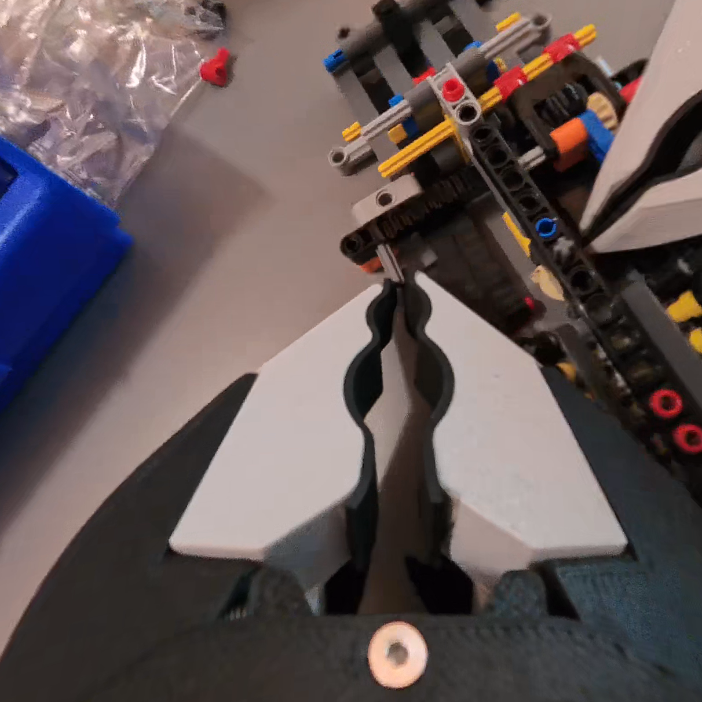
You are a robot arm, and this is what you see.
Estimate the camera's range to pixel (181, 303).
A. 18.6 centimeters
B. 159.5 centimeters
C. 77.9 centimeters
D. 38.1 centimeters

A. 18.6 centimeters

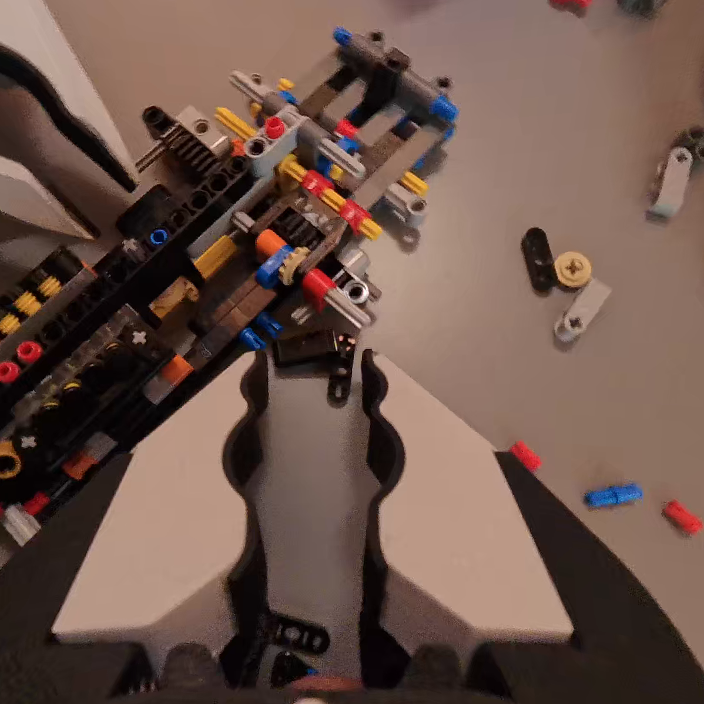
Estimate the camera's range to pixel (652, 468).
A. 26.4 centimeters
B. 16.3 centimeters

B. 16.3 centimeters

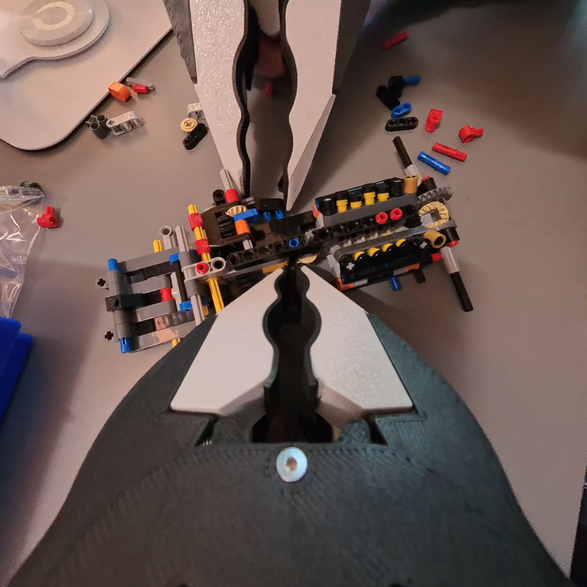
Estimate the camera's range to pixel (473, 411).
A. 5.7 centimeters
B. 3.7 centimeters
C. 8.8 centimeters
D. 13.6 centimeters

D. 13.6 centimeters

